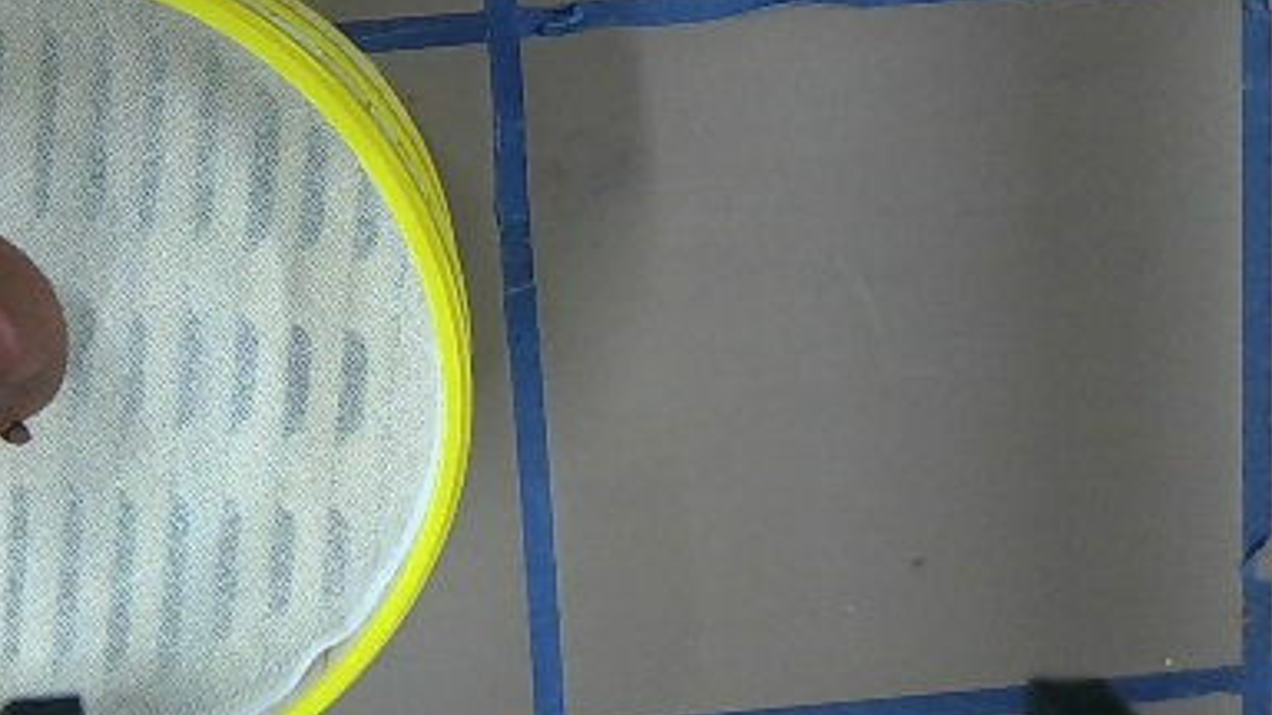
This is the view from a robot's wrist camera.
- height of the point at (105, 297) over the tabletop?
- 82 millimeters
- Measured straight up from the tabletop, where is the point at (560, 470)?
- 0 millimeters
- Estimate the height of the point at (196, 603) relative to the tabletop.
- 89 millimeters
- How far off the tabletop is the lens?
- 472 millimeters
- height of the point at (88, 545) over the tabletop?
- 85 millimeters
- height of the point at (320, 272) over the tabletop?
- 84 millimeters
